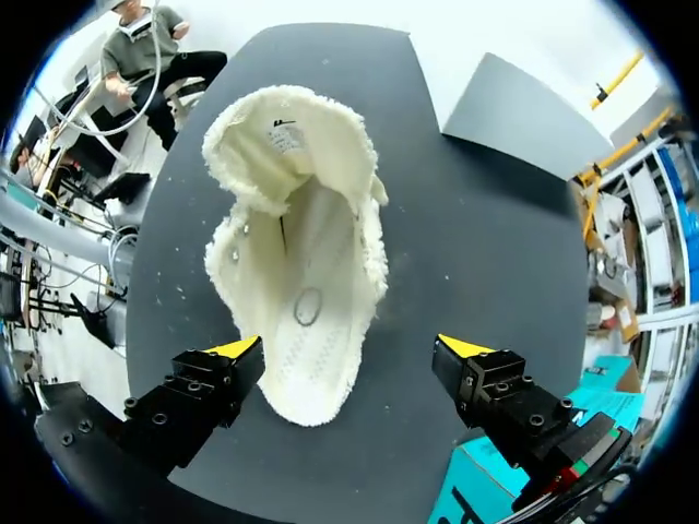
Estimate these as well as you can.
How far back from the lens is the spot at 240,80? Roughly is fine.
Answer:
267 millimetres.
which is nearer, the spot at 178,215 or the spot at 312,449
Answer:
The spot at 312,449.
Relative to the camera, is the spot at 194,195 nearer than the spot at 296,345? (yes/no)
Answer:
No.
